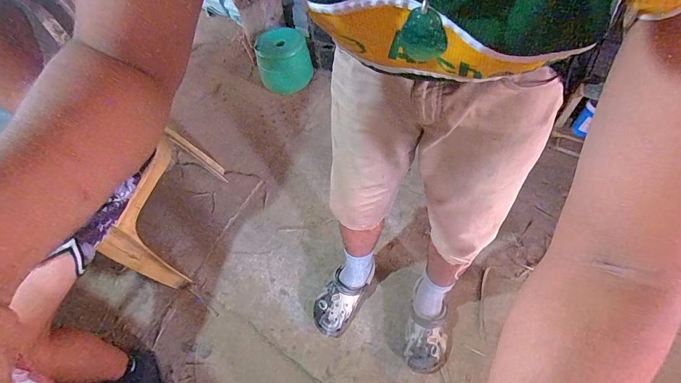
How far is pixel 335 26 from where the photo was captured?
1.008 ft

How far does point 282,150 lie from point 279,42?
0.519 metres

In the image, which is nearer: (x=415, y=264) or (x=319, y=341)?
(x=319, y=341)

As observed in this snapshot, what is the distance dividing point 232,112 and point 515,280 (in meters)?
1.235

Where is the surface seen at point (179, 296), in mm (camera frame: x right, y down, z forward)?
(-513, 335, 1134)

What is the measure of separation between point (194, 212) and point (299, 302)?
509 millimetres

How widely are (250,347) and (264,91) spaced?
108.0 centimetres

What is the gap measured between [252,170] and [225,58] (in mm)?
535

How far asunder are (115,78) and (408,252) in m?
1.038

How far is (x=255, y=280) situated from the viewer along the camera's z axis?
116.5 centimetres

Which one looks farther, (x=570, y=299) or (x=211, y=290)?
(x=211, y=290)

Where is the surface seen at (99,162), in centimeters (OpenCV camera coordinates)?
(-17.2, -2.1, 25.4)

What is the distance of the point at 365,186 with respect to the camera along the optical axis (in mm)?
684

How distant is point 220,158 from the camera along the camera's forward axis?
1.380 metres

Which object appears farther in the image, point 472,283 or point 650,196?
point 472,283

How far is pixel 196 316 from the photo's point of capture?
1115mm

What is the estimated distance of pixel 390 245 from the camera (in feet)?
3.977

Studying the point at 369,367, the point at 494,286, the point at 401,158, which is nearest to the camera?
the point at 401,158

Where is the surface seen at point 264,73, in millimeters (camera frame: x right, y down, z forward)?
(-344, -532, 1609)

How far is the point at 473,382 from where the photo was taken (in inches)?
38.09

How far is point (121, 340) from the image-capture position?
42.02 inches

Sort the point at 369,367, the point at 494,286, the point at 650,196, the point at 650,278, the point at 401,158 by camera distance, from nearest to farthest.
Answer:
the point at 650,196
the point at 650,278
the point at 401,158
the point at 369,367
the point at 494,286

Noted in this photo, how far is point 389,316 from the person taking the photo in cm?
108.1
